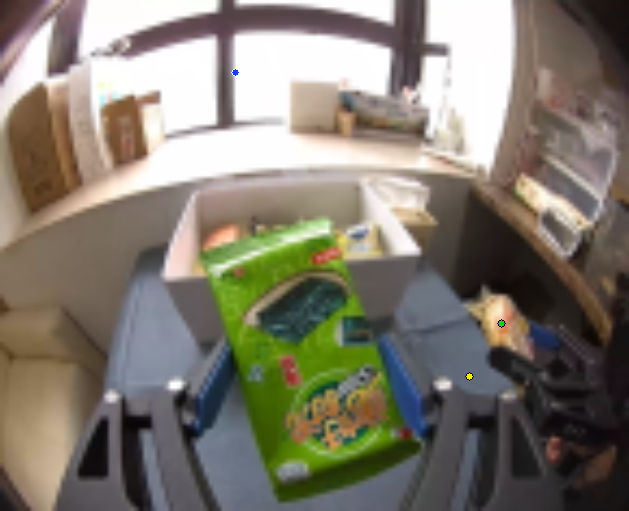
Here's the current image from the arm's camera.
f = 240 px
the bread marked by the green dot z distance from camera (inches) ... 5.3
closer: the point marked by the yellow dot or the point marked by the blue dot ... point marked by the yellow dot
